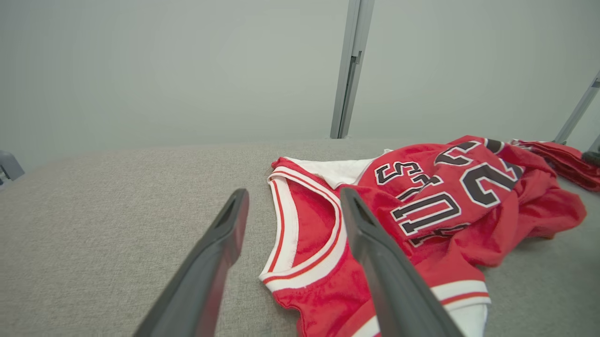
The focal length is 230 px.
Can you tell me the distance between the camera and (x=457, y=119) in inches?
32.06

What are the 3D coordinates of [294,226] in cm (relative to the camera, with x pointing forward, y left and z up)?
(23.2, 0.5, -4.8)

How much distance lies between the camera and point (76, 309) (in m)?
0.16

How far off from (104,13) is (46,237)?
52.2 centimetres

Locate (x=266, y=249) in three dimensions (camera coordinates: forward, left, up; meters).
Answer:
(0.215, 0.030, -0.065)

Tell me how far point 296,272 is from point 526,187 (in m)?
0.23

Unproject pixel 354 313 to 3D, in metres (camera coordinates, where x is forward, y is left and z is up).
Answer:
(0.160, -0.039, -0.094)

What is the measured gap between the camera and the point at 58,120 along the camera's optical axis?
568mm

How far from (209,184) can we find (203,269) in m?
0.25

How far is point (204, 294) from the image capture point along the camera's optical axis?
6.2 centimetres

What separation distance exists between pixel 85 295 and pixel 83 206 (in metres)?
0.13

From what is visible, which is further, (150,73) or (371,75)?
(371,75)

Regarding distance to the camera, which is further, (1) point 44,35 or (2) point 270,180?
(1) point 44,35

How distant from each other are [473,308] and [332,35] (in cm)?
64.9

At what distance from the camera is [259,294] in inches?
7.08

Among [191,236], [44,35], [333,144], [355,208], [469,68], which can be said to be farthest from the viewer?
[469,68]

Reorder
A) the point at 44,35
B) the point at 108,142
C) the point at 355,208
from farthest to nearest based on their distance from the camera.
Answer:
the point at 108,142 → the point at 44,35 → the point at 355,208

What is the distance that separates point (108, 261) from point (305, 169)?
21.7cm

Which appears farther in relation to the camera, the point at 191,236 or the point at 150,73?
the point at 150,73

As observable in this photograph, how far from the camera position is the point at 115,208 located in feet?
0.83

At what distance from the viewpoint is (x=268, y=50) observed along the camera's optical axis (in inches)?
23.25

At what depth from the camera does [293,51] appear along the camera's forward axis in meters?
0.60

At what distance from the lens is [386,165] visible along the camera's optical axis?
10.47 inches
